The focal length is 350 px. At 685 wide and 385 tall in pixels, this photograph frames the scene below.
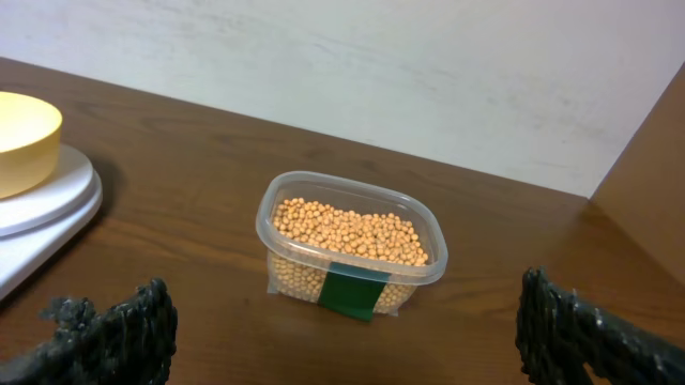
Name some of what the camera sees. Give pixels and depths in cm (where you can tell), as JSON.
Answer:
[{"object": "clear plastic tub", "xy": [322, 277]}, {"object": "green label", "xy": [352, 294], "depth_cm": 27.8}]

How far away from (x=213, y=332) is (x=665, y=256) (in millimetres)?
668

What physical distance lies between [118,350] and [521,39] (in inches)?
25.04

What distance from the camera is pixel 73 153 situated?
330 mm

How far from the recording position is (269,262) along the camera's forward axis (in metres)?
0.282

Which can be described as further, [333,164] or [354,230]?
[333,164]

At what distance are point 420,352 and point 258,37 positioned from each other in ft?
1.615

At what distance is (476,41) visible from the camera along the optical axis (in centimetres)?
54.3

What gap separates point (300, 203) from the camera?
32.7cm

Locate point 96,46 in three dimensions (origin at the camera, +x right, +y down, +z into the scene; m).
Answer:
(-0.385, -0.229, 0.546)

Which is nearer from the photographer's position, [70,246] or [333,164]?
[70,246]

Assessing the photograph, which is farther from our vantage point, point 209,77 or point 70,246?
point 209,77

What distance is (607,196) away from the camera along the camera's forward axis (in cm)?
66.1

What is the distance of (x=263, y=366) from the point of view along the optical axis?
24.3 cm

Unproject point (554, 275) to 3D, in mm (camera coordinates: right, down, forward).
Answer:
(258, 102, 413)

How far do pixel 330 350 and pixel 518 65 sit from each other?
533mm

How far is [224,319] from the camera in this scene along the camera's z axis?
267 millimetres

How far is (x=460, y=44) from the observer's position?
54.6 centimetres
